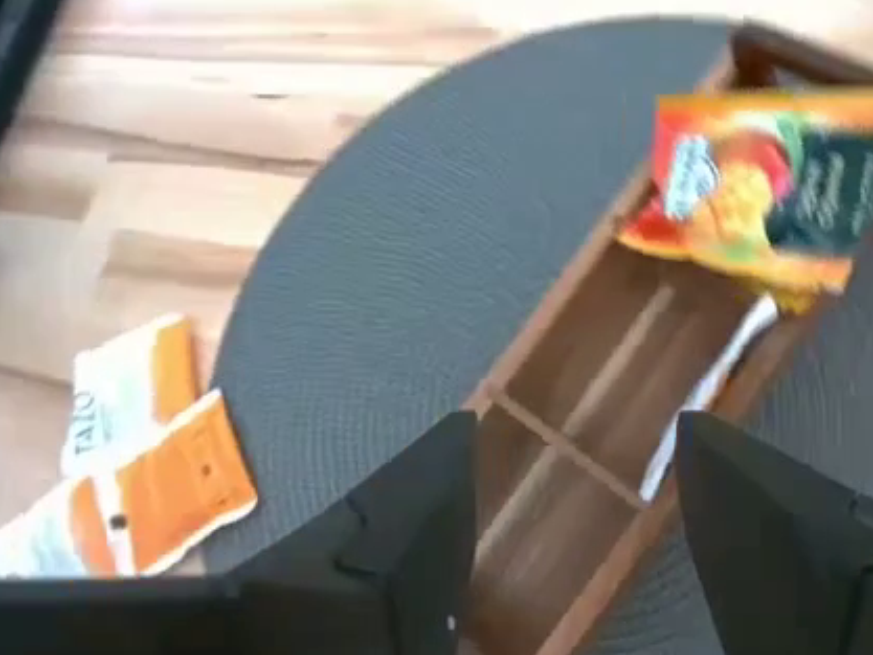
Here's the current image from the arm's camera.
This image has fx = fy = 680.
does the gripper need to shift right to line up with the wooden tray at <612, 352>
[a] Yes
[b] No
a
How deep is the wooden tray at <612, 352> relative to the fingertips, in the gripper's pointing direction?
[a] 14.0 inches
[b] 9.4 inches
[c] 21.0 inches
[d] 6.2 inches
d
